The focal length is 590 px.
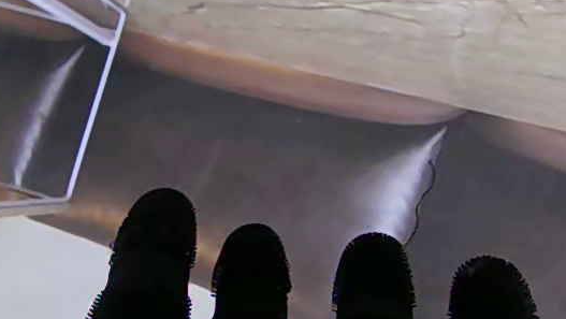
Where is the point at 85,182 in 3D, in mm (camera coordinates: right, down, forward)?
(-200, 23, 583)

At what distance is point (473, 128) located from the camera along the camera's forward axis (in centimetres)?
49.6

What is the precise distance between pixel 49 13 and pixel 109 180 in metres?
0.209

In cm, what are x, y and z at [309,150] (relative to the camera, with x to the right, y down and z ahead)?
(2.3, -0.8, 52.8)

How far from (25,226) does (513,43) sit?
19.57 inches

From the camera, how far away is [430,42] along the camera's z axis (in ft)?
1.076

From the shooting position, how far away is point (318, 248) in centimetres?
50.5

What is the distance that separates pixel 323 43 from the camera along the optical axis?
40.6 centimetres

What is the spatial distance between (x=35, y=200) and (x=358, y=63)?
0.276 meters

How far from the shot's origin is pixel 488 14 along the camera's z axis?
25.5 cm

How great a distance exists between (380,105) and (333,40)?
14.1 centimetres

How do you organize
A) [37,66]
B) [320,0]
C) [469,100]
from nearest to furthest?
[320,0]
[469,100]
[37,66]

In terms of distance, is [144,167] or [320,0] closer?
[320,0]

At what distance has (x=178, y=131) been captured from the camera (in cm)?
56.8

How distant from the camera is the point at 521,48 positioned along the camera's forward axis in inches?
11.45

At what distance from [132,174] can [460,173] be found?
0.302 metres

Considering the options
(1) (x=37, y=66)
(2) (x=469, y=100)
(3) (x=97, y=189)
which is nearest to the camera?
(2) (x=469, y=100)

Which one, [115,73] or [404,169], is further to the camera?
[115,73]

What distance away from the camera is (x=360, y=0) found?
0.285 meters

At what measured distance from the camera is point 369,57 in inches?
16.08

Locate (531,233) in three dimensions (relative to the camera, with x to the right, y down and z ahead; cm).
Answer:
(18.9, 5.6, 46.7)
